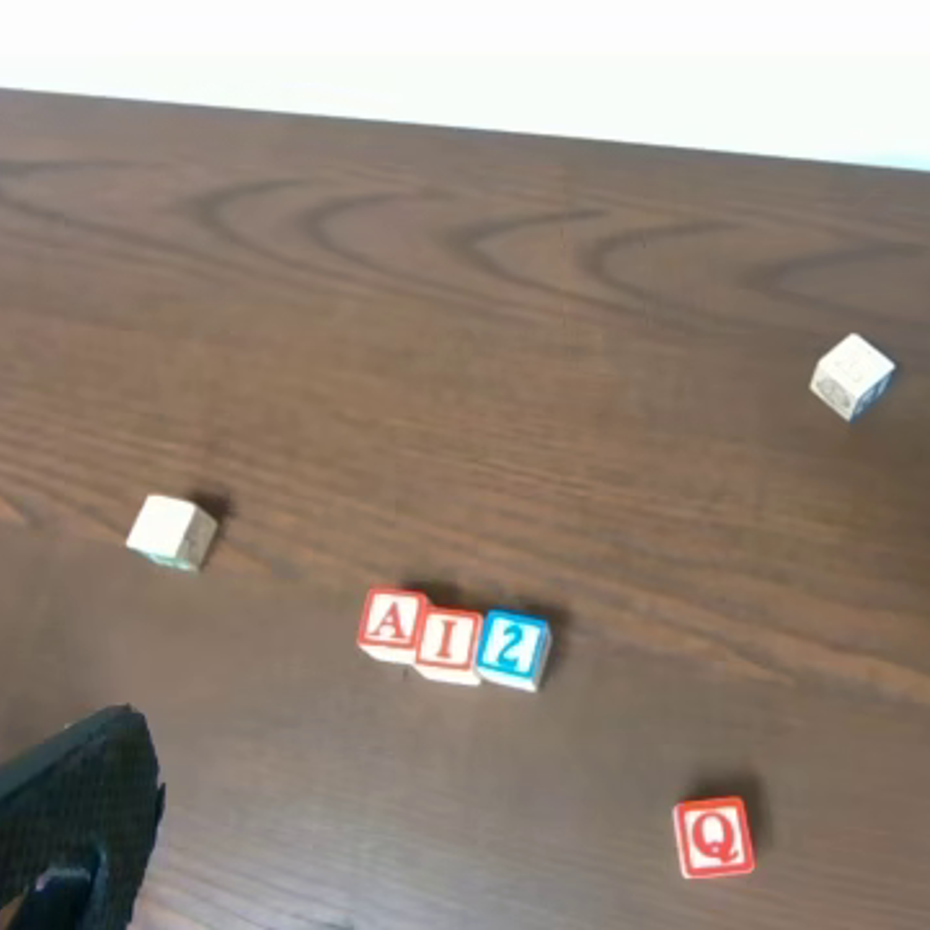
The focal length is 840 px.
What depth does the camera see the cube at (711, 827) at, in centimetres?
approximately 36.4 cm
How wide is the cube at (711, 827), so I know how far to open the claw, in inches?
approximately 1.2 in
